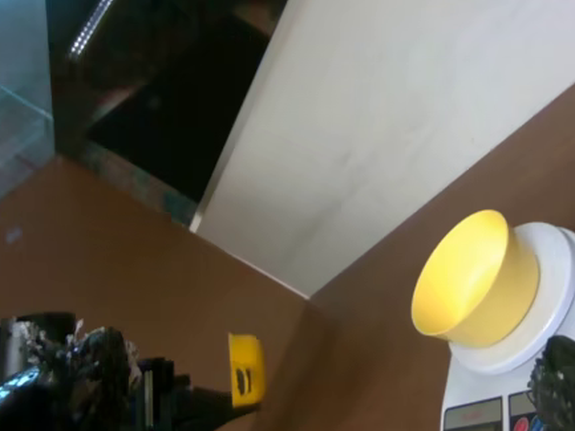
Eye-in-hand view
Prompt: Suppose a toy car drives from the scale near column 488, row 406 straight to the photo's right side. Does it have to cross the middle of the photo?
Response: no

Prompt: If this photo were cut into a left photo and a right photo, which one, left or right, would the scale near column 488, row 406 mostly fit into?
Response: right

